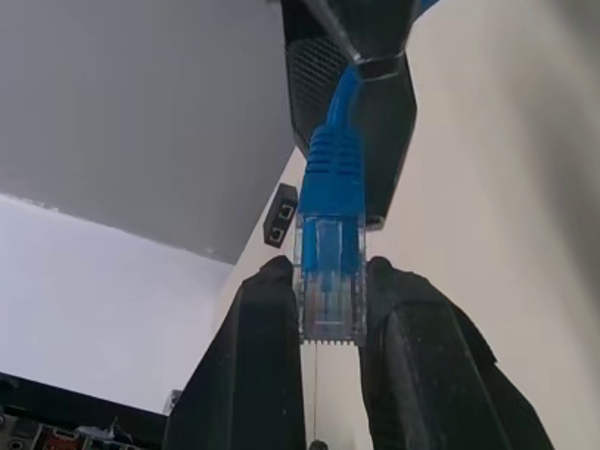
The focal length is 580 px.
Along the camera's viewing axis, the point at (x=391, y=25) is 7.1 cm out.
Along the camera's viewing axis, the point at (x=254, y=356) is 7.2 cm out.
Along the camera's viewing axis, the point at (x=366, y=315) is 8.4 cm out.
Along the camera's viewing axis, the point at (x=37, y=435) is 25.2 cm out.
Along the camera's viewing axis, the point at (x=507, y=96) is 25.8 cm out.
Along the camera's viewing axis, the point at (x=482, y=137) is 26.8 cm out.
